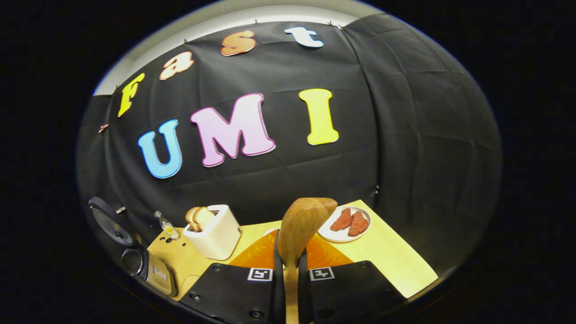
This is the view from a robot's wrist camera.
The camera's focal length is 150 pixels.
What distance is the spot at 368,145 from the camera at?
742 millimeters
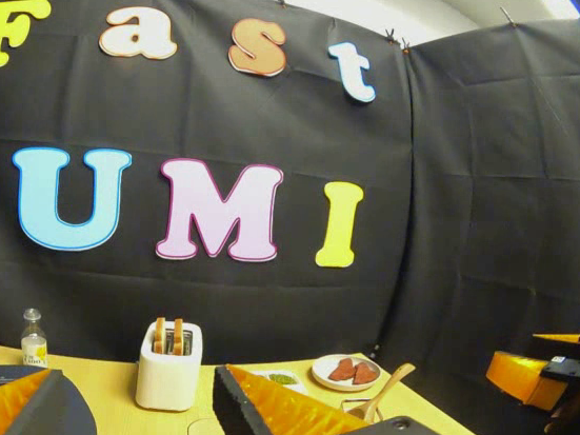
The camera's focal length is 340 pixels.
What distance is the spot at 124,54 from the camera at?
794 millimeters
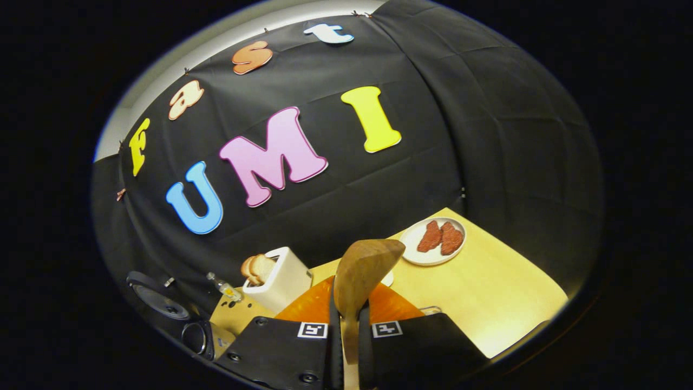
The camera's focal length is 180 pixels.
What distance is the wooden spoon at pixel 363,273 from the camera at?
82 millimeters
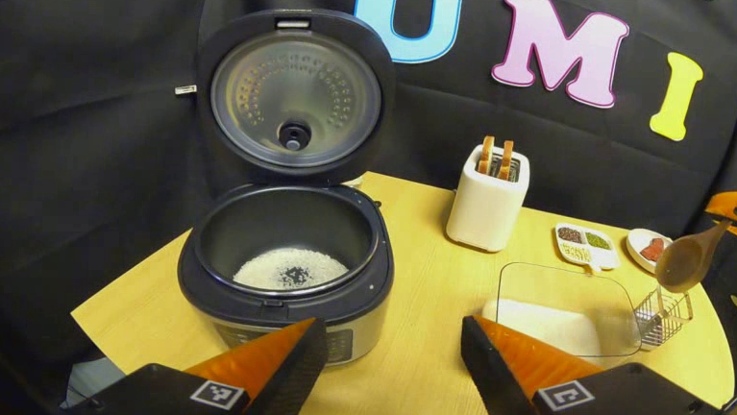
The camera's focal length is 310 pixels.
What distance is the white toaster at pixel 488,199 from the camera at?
487 millimeters
